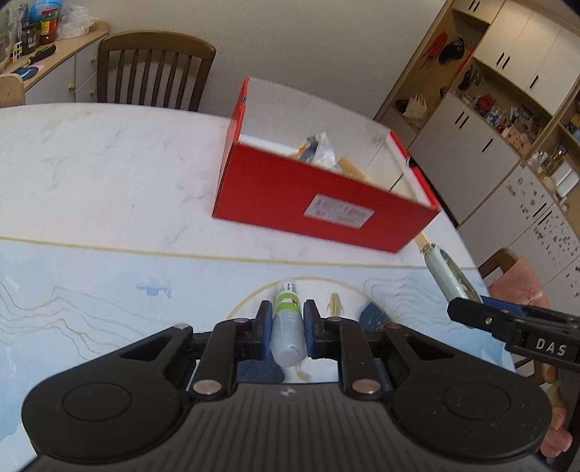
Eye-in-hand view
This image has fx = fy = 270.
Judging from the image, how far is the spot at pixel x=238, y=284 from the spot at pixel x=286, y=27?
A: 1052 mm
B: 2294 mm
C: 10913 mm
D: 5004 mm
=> A
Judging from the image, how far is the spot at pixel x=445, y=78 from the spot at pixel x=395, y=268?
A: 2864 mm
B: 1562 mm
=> A
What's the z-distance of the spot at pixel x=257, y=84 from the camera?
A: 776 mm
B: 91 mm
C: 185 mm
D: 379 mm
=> D
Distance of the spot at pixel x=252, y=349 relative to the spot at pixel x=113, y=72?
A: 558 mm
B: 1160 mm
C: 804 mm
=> B
